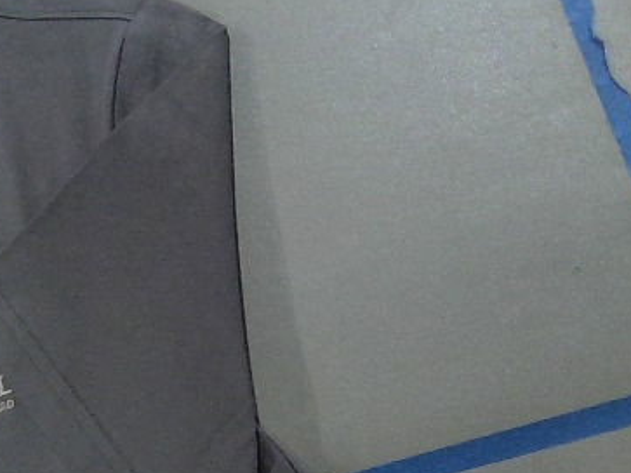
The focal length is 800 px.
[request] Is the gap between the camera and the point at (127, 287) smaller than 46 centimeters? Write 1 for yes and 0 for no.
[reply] 1
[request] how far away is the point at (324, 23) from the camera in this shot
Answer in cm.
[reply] 34.5 centimeters
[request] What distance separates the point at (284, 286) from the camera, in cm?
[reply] 32.5 centimeters
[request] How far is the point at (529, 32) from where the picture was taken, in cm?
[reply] 32.6 centimeters
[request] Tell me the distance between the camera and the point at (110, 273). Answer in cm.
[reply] 33.9 centimeters
